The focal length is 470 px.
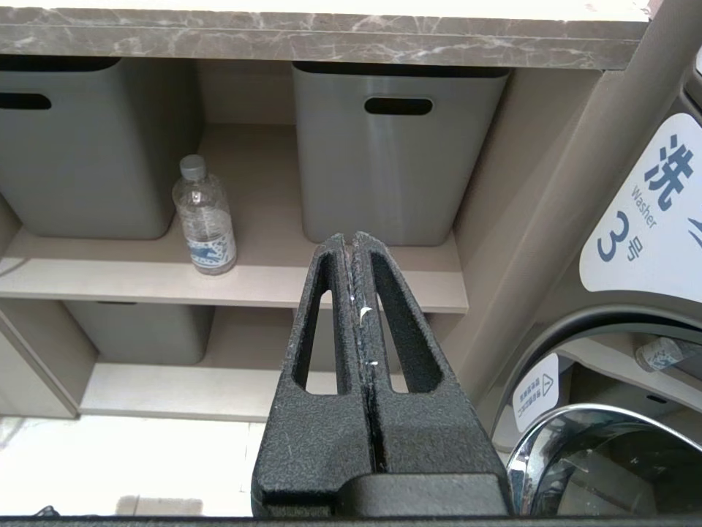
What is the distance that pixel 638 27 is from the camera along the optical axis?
36.7cm

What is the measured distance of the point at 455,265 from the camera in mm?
771

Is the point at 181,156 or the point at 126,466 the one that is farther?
the point at 126,466

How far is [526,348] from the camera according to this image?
55.0 centimetres

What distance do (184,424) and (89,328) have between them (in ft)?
0.951

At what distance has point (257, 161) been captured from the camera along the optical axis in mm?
912

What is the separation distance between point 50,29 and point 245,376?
0.840 metres

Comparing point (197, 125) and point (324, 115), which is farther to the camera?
point (197, 125)

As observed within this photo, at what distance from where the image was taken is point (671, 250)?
12.72 inches

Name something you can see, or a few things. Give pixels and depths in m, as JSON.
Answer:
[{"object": "shelf bottle", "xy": [204, 215], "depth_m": 0.634}]

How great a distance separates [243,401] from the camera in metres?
1.026

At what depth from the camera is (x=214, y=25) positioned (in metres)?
0.347

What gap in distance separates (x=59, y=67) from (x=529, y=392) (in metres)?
0.635

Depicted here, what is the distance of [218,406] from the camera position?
101.3cm

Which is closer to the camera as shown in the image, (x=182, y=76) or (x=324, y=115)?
(x=324, y=115)

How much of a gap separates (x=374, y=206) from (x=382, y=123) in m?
0.147

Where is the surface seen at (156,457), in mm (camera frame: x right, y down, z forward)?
(-409, 403, 961)

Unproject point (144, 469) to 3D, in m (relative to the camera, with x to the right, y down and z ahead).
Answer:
(-0.425, 0.422, 0.942)
